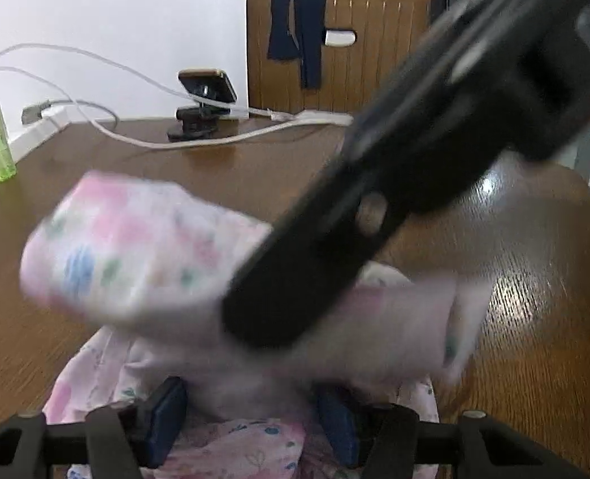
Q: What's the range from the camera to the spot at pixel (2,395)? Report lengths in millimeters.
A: 164 mm
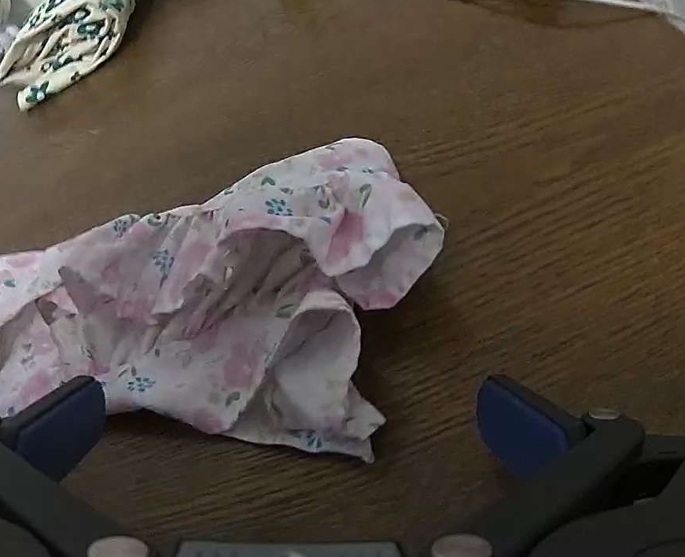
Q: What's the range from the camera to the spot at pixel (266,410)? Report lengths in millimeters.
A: 191 mm
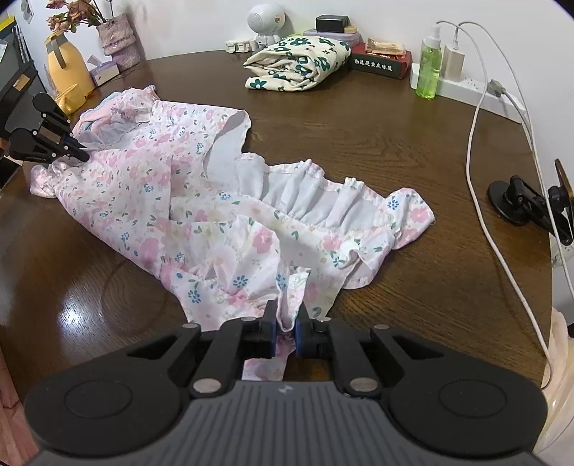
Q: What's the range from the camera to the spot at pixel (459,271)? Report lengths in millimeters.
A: 183 mm
